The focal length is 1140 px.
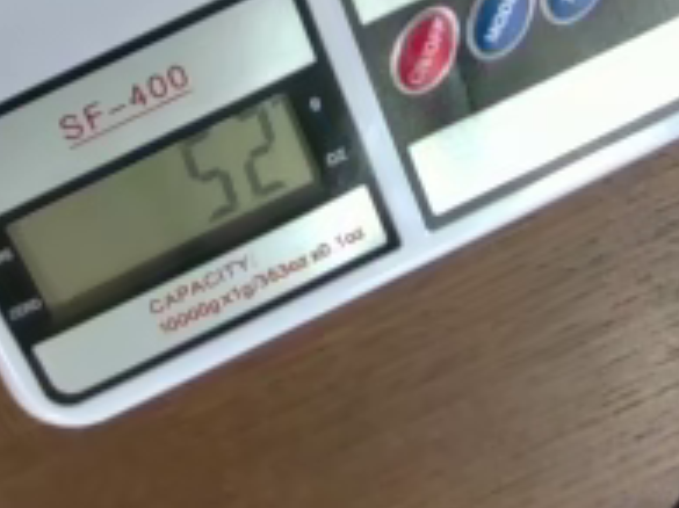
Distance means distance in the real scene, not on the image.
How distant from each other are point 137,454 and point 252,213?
0.193ft

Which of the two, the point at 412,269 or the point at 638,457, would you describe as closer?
the point at 412,269

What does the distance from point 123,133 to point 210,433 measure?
7.0 centimetres

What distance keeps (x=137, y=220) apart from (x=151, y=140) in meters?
0.014

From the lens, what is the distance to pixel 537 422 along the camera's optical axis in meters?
0.247

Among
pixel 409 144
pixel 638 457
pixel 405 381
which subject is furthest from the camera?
pixel 638 457

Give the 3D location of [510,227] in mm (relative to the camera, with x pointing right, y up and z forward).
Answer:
(33, 6, 232)

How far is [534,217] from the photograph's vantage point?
0.233 metres

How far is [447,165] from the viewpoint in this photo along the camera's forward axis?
0.676 feet

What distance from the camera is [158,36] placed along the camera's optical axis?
7.06 inches

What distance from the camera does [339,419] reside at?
23.4cm

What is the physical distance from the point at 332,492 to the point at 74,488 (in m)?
0.052

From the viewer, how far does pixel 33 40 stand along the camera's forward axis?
0.568ft

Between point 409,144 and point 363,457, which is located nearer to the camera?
point 409,144

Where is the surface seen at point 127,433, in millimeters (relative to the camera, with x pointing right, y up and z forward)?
(-42, -35, 222)

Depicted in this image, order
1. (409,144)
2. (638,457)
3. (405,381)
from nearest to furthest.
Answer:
(409,144)
(405,381)
(638,457)

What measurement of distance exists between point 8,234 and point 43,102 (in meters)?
0.024

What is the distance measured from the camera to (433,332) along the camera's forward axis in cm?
23.4

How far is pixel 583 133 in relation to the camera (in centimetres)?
21.2

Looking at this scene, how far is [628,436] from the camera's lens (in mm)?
254

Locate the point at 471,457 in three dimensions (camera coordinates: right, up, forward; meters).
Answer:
(0.026, -0.041, 0.245)

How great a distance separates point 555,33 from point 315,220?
0.053 m

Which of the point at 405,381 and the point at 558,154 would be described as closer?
the point at 558,154
